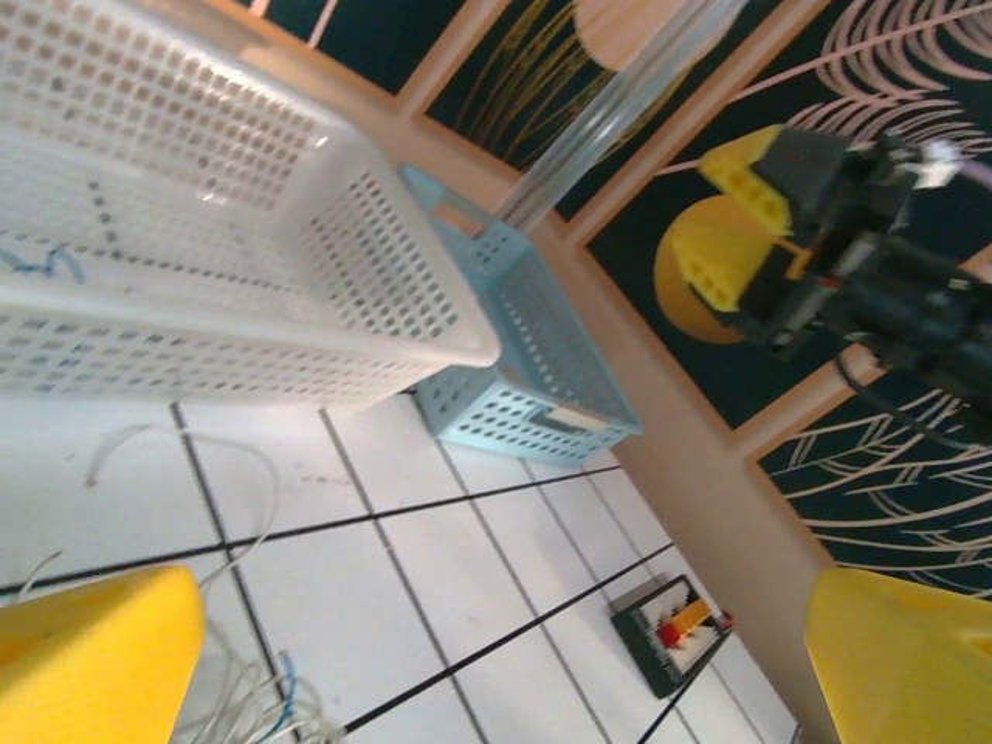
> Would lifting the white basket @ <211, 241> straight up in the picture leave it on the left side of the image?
yes
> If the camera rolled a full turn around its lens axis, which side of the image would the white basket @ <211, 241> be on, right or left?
left
